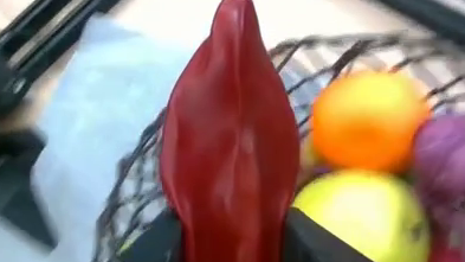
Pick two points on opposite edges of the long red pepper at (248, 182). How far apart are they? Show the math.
Physical size ≈ 3.4 cm
Endpoints: (162, 182), (295, 182)
Apparent size = 295 - 162 = 133 px
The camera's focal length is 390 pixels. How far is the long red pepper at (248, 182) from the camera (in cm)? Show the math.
Depth = focal length * physical size / apparent size = 390 * 3.4 / 133 = 10.0 cm
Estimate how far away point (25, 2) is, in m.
0.478
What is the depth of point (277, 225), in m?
0.095
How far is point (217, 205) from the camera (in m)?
0.095
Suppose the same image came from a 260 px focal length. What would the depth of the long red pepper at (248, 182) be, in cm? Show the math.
Depth = focal length * physical size / apparent size = 260 * 3.4 / 133 = 6.6 cm
